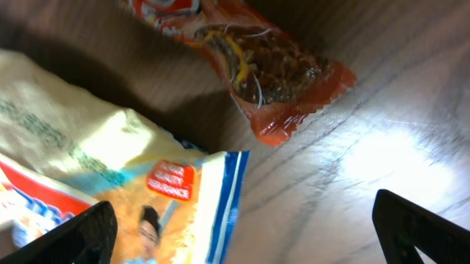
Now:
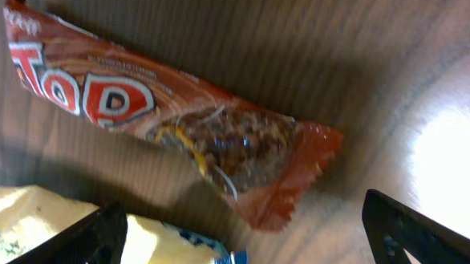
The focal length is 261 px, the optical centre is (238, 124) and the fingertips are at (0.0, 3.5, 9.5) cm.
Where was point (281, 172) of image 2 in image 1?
[301, 96]
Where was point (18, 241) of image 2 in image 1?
[11, 100]
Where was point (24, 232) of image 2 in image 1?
[20, 95]
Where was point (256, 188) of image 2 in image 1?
[278, 103]
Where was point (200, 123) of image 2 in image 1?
[249, 37]
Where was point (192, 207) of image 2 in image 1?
[190, 117]
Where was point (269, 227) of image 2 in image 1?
[271, 138]
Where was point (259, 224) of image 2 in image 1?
[264, 134]
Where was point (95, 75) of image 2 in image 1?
out of view
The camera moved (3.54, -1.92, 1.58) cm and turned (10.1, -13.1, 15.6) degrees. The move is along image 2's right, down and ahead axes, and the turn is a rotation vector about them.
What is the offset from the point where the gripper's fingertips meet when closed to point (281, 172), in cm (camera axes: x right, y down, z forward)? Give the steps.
Same point in image 1: (301, 96)
Lens distortion: small
Without the rotation = (301, 96) rotated by (-10.1, 13.1, -15.6) degrees = (363, 116)
Shift in x = 363 − 281 = 82 px
Pixels from centre = 363 − 238 = 125 px
Depth = (focal length × move right − pixels from centre × move ahead) / shift = (261 × 3.54 − 125 × 1.58) / 82 = (923.94 − 197.5) / 82 = 726.44 / 82 = 8.9 cm
Right of the camera = (x − centre x) × depth / focal length = (281 − 238) × 8.9 / 261 = 1.5 cm
Down from the camera = (y − centre y) × depth / focal length = (172 − 124) × 8.9 / 261 = 1.6 cm
Offset = (right, down, depth) − fingertips = (1.5, 1.6, 8.9) − (0.0, 3.5, 9.5) = (1.5, -1.9, -0.6) cm
If I closed now, would that point be between the fingertips? no
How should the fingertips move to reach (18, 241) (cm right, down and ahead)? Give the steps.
Same point in image 1: (11, 100)
Lens distortion: small
Without the rotation = (11, 100) rotated by (-10.1, 13.1, -15.6) degrees = (104, 192)
Shift in x = 104 − 18 = 86 px
Pixels from centre = 104 − 238 = -134 px
Depth = (focal length × move right − pixels from centre × move ahead) / shift = (261 × 3.54 − (-134) × 1.58) / 86 = (923.94 − (-211.72)) / 86 = 1135.66 / 86 = 13.2 cm
Right of the camera ≈ -11.3 cm
Down from the camera ≈ 6.0 cm
Offset = (right, down, depth) − fingertips = (-11.3, 6.0, 13.2) − (0.0, 3.5, 9.5) = (-11.3, 2.5, 3.7) cm
If I closed now, would that point be between the fingertips? no
